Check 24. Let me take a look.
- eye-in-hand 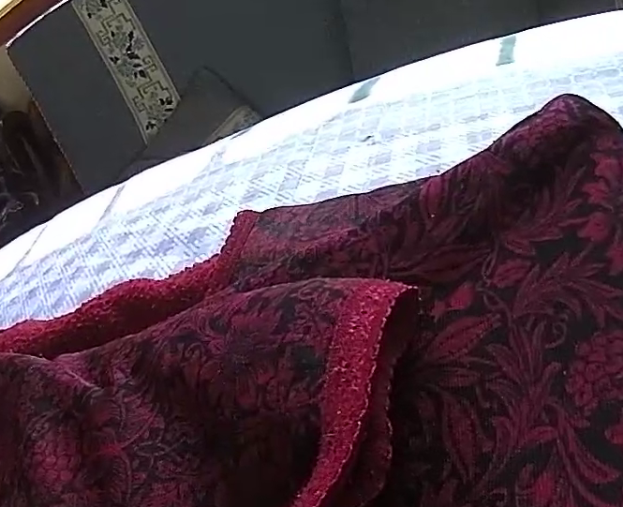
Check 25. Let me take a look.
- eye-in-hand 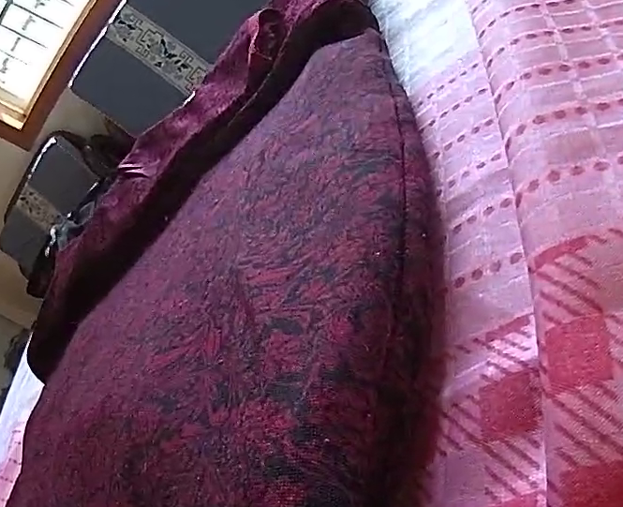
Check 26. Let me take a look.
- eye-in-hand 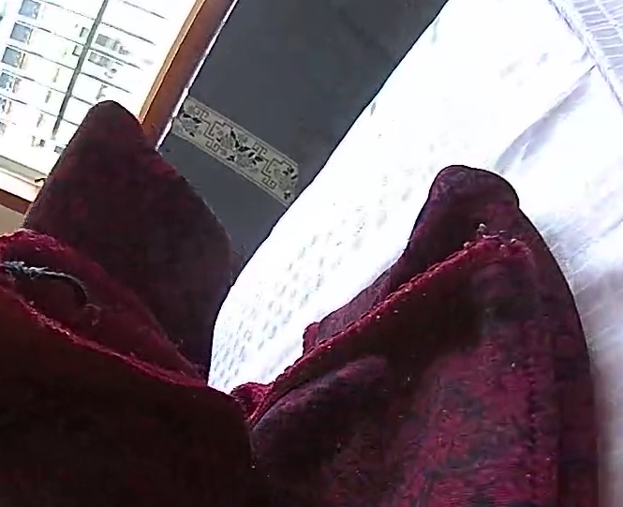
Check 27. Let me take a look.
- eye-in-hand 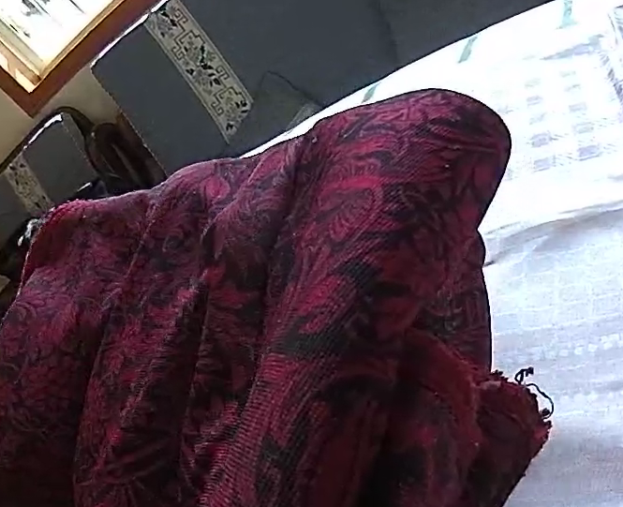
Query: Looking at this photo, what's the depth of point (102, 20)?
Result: It's 148.7 cm away.
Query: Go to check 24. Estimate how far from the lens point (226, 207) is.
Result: Estimated at 32.3 cm.
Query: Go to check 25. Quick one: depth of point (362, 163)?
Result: Depth: 18.3 cm.
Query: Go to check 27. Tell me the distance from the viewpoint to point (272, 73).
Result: Around 131.6 cm.
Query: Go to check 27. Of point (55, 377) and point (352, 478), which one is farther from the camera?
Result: Point (55, 377).
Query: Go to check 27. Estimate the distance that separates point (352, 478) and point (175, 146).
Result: That's roughly 148.5 cm.
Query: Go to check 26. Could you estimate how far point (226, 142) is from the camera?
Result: Approximately 146.1 cm.
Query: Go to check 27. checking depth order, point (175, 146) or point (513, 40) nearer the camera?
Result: Going with point (513, 40).
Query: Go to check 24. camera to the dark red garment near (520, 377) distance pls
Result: Approximately 11.7 cm.
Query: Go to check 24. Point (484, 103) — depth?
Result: Close to 29.7 cm.
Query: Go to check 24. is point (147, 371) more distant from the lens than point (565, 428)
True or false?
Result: True
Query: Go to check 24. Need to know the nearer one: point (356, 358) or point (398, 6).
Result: It looks like point (356, 358) is nearer.
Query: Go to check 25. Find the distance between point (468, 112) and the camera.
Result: The depth is 18.8 cm.
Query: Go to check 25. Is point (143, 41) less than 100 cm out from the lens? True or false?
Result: False
